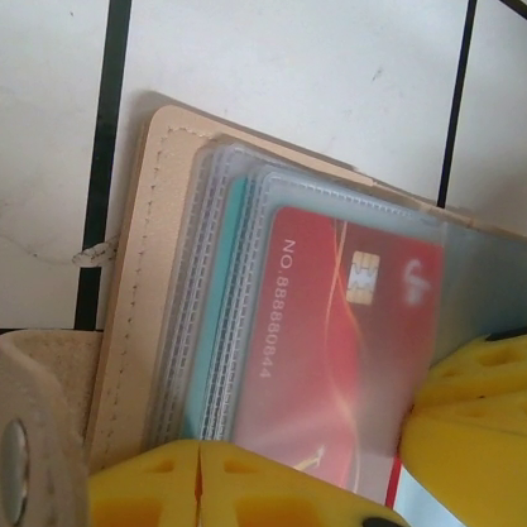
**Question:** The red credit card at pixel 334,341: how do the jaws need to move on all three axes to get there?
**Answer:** 2.9 centimetres to the right, 1.2 centimetres up, 2.2 centimetres forward

